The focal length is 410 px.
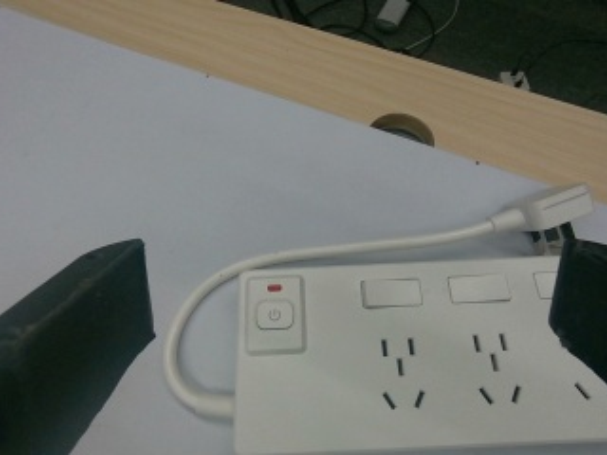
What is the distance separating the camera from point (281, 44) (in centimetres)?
34.6

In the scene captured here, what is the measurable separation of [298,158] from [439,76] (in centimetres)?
14.5

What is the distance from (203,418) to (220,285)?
0.225 feet

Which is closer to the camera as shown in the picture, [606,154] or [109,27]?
[606,154]

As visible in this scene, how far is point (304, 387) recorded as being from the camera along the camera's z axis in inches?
7.37

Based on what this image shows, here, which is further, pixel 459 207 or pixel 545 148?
pixel 545 148

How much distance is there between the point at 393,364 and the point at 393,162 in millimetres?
132

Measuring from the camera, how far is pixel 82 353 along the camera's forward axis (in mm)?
68

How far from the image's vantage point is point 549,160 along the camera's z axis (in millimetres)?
289

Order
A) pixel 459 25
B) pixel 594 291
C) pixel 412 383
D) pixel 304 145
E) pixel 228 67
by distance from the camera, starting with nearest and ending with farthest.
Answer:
1. pixel 594 291
2. pixel 412 383
3. pixel 304 145
4. pixel 228 67
5. pixel 459 25

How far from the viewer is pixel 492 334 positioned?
194mm

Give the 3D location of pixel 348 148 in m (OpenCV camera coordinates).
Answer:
(0.030, -0.052, 0.272)

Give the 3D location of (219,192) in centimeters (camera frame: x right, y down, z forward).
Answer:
(-5.3, -2.2, 26.1)

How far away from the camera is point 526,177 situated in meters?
0.283

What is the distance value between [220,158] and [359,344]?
0.151 metres

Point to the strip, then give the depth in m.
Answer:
(459, 378), 0.186 m

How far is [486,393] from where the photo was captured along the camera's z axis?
0.183 metres

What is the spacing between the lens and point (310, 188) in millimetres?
261
